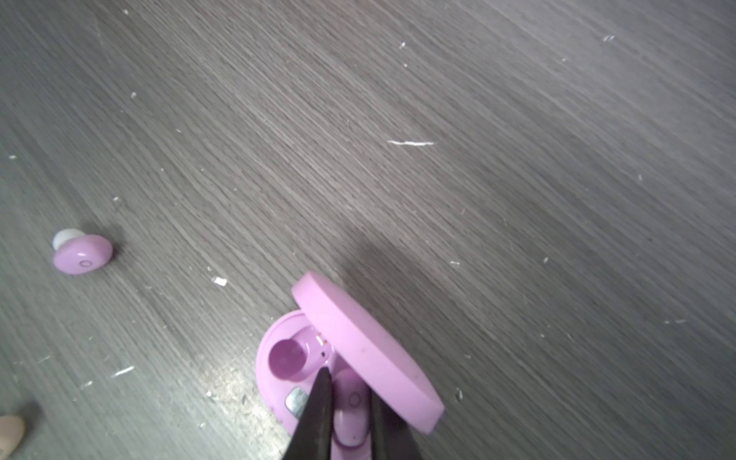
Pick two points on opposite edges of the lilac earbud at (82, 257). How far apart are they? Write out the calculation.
Actual size ≈ 1.8 cm
Edge pixels: (82, 232), (82, 273)
Apparent size = 273 − 232 = 41 px
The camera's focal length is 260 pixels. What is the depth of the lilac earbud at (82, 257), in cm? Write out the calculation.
Distance = focal length × actual size / apparent size = 260 × 1.8 / 41 = 11.4 cm
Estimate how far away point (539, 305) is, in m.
0.12
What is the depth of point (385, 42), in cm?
14.8
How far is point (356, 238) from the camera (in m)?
0.13
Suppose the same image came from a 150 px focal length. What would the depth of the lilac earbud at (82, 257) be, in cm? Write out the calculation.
Distance = focal length × actual size / apparent size = 150 × 1.8 / 41 = 6.6 cm
